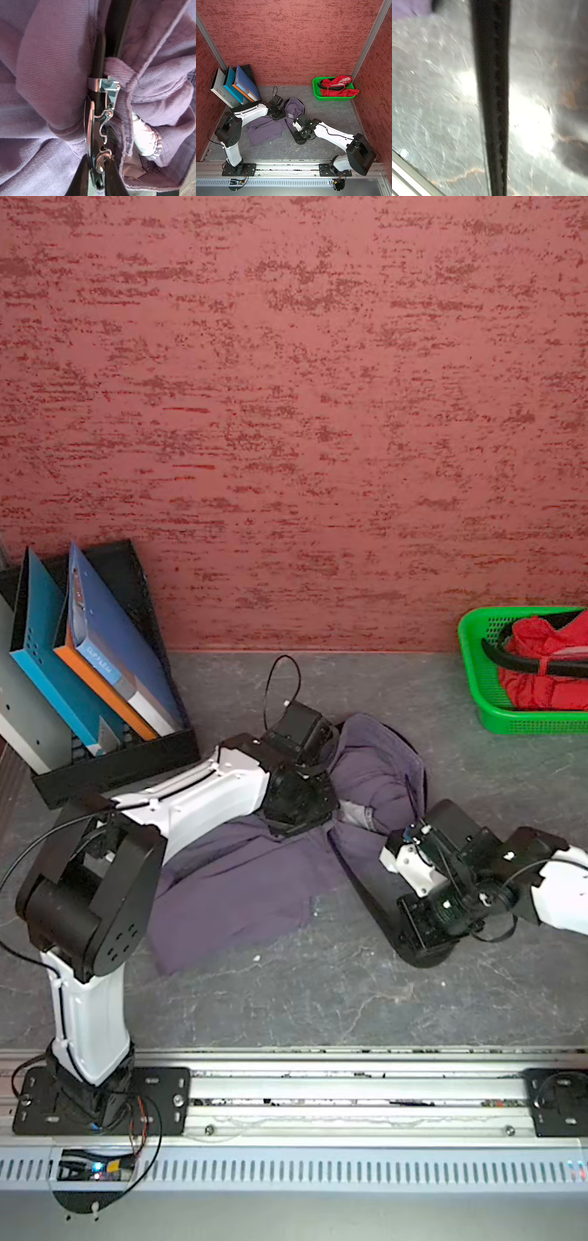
Tell me whether the spot at pixel (464,13) is closer to the camera than the spot at pixel (427,136). Yes or no?
yes
Taking depth into account, what's the distance between the spot at pixel (541,62) and the spot at pixel (464,13)?
about 7.0cm
Give the depth of the spot at pixel (532,66) relative to the camera.
about 14.6cm
How far is the spot at pixel (541,59) from me, looking through this camera?
about 14.3cm
